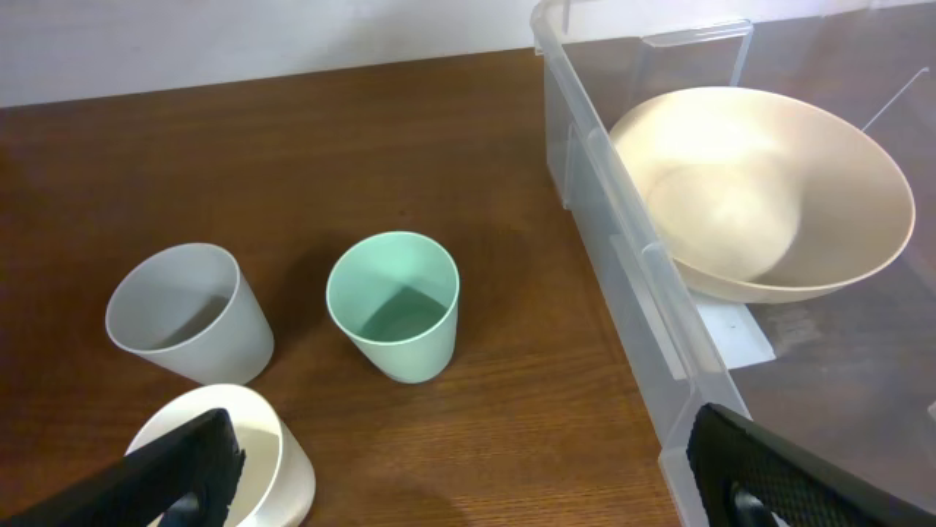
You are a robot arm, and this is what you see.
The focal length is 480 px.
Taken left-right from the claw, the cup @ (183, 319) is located 19.8 cm left.
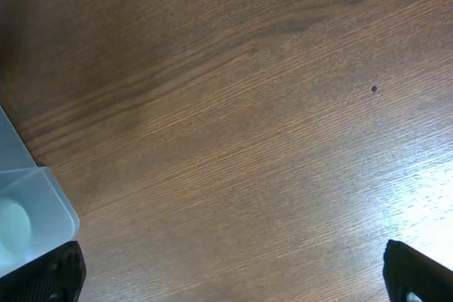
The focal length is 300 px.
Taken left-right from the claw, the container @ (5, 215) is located 22.6 cm left.
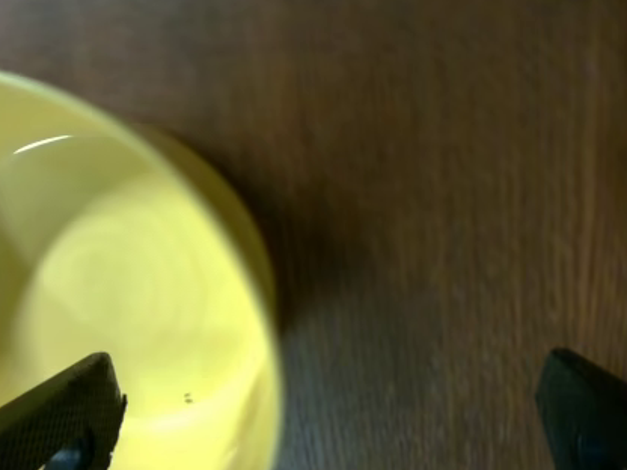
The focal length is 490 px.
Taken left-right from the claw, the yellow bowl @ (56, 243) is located 7.9 cm left.
